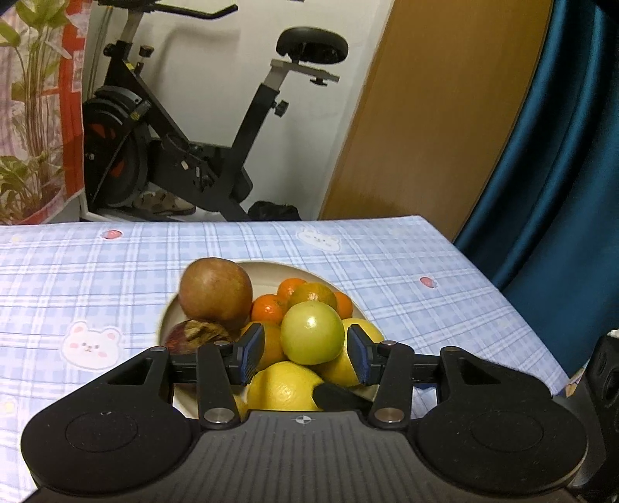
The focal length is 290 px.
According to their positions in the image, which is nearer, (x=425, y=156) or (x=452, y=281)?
(x=452, y=281)

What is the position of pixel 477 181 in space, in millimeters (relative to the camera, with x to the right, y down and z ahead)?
(357, -165, 497)

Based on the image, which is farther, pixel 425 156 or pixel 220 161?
pixel 220 161

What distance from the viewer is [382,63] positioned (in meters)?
0.397

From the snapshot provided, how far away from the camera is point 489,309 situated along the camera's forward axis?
14.85 inches

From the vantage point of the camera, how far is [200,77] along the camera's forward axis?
90.7 cm

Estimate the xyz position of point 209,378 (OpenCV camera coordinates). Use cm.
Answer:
(-2.7, 3.4, 7.6)

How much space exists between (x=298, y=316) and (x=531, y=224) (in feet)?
1.705

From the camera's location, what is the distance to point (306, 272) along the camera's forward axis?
0.297 meters

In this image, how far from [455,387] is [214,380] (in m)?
0.067

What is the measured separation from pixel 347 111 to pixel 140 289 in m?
0.998

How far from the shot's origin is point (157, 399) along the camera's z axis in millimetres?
61

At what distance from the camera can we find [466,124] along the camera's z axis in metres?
0.433

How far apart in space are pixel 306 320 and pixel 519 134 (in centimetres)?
55.9

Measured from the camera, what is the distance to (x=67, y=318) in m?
0.199

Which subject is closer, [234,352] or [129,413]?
[129,413]

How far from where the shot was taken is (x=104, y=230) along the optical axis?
0.301 meters

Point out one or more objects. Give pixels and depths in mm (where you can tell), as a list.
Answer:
- red-brown apple (215, 292): 206 mm
- exercise bike (173, 154): 660 mm
- blue curtain (561, 154)
- green apple (313, 333): 177 mm
- wooden panel (426, 116): 441 mm
- cream bowl (270, 269): 291 mm
